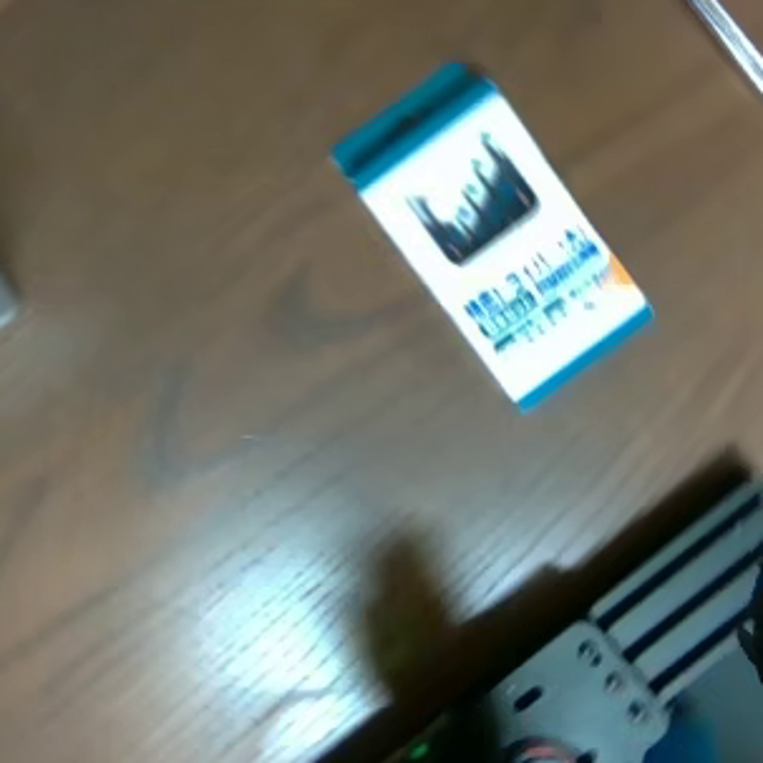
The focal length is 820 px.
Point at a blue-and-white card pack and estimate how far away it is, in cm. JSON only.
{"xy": [446, 167], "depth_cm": 36.2}
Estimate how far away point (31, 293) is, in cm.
38.2
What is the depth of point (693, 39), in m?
0.38
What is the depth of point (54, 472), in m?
0.39
